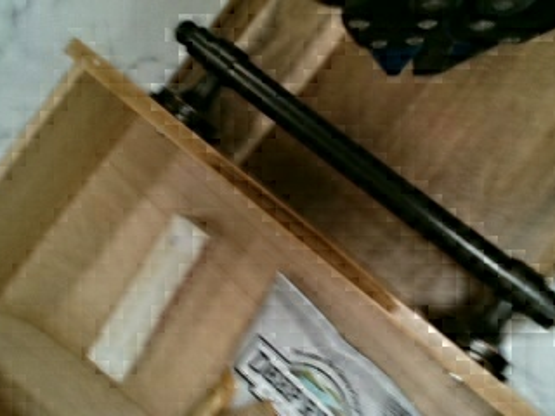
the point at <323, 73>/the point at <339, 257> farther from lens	point at <323, 73>
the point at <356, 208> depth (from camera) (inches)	15.3
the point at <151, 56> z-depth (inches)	18.0
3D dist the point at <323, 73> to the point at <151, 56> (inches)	6.0
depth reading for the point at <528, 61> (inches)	14.6
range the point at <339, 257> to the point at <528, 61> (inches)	8.1
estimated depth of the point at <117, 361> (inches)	14.7
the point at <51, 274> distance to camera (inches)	16.8
